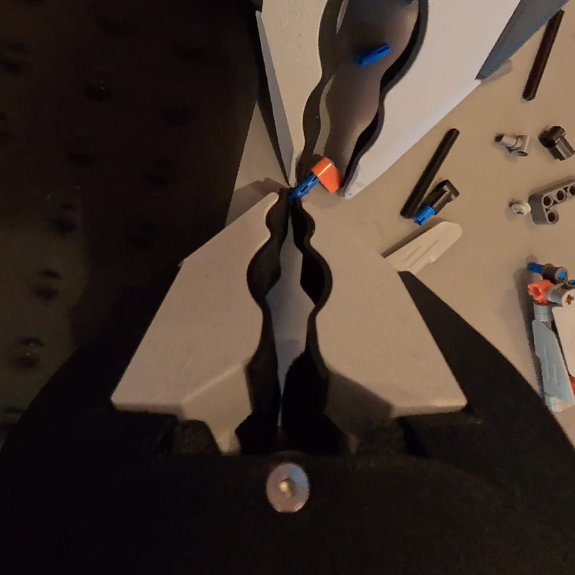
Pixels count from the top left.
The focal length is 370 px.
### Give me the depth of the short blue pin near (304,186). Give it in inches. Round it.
In this image, the depth of the short blue pin near (304,186) is roughly 6 in.

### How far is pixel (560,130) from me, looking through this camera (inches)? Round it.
The distance between the lens and pixel (560,130) is 6 in.

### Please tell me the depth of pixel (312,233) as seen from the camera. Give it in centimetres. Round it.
From the lens, pixel (312,233) is about 11 cm away.

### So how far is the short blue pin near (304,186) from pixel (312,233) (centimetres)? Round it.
Measured point to point, the short blue pin near (304,186) and pixel (312,233) are 4 cm apart.

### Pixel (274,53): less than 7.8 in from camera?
yes

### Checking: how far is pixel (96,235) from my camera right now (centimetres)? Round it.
Pixel (96,235) lies at roughly 12 cm from the camera.

